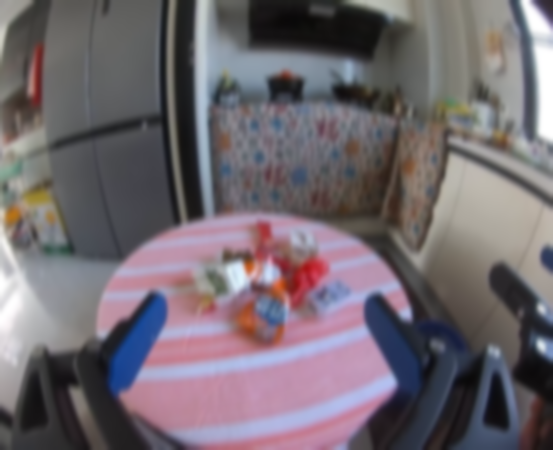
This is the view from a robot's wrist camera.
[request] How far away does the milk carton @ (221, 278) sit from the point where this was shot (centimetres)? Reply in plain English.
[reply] 37.8 cm, roughly.
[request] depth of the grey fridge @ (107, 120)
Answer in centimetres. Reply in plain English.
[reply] Approximately 83.4 cm.
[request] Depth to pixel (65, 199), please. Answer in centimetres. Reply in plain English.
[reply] Around 98.4 cm.
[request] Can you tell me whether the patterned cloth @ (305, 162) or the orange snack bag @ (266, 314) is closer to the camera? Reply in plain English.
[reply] The closer one is the orange snack bag.
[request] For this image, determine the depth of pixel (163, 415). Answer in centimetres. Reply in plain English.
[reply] About 21.2 cm.
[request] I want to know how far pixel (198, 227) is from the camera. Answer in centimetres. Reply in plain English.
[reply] It's roughly 67.8 cm from the lens.
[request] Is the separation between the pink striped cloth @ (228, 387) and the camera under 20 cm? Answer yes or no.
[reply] no
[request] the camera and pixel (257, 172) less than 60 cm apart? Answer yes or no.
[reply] no
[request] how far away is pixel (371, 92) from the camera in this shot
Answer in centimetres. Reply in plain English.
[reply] I'd estimate 111.6 cm.
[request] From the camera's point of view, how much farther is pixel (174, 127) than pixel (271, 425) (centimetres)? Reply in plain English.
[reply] It's 67.1 cm deeper.
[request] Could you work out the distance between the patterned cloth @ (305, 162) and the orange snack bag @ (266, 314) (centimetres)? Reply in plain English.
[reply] approx 87.0 cm
